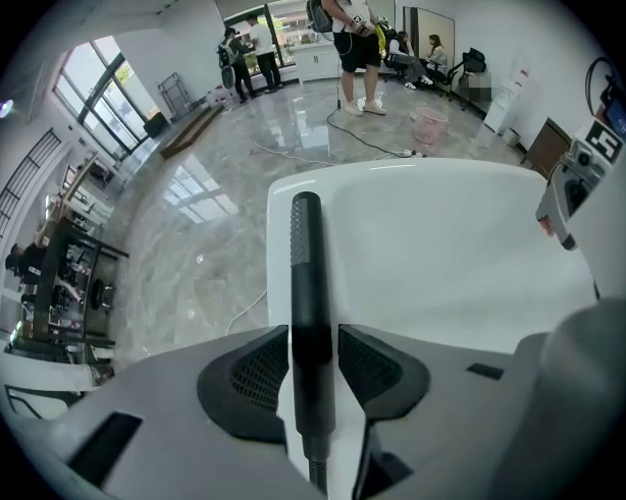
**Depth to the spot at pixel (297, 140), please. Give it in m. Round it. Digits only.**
1.29

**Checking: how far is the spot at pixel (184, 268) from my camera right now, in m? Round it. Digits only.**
0.89

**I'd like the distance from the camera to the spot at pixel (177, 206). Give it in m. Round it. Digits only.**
1.20

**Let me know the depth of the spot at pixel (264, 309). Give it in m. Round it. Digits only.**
0.70

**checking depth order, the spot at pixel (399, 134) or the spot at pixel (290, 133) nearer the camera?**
spot at pixel (399, 134)

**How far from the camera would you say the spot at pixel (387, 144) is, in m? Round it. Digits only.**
1.11

